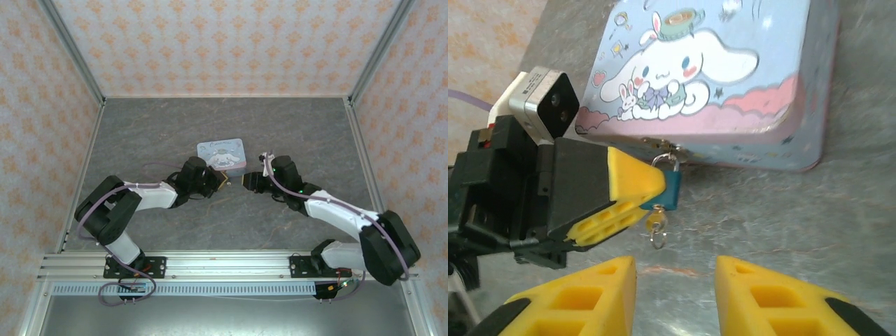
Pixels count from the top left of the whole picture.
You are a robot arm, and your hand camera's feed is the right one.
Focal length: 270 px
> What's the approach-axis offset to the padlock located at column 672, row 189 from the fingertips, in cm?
8.8 centimetres
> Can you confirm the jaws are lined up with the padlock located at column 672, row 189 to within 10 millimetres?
No
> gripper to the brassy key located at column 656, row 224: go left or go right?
Left
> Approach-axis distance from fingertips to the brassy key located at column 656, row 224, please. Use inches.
3.1 inches
